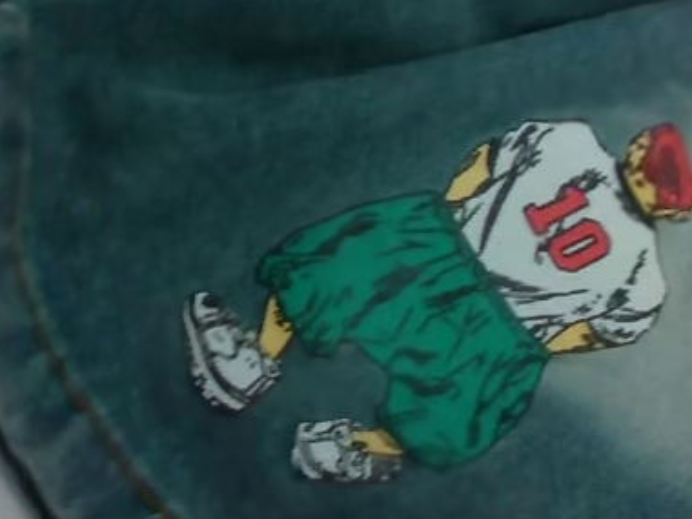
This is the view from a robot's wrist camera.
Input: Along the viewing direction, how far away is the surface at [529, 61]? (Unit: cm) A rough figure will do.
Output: approx. 27 centimetres
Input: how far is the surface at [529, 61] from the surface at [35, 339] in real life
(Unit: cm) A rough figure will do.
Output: approx. 14 centimetres
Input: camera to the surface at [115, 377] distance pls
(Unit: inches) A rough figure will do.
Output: approx. 8 inches
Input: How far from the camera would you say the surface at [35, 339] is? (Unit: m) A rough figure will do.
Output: approx. 0.19 metres
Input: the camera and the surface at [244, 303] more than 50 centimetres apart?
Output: no
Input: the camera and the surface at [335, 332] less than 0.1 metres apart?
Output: no
